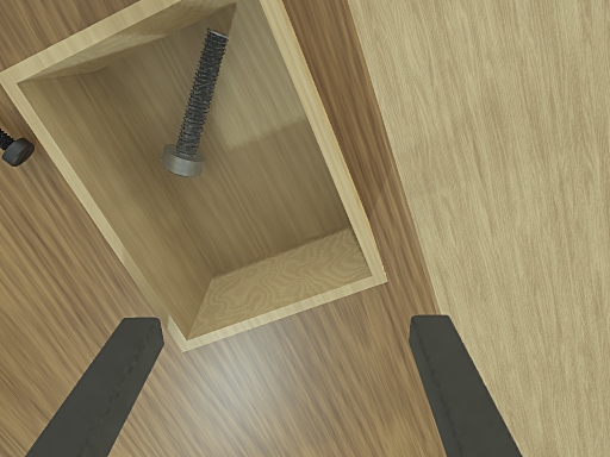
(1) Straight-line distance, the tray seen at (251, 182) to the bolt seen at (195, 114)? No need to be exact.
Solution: ~0.03 m
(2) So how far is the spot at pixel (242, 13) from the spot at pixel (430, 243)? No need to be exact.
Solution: ~1.16 m
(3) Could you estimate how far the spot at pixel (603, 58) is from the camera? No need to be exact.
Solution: ~1.03 m
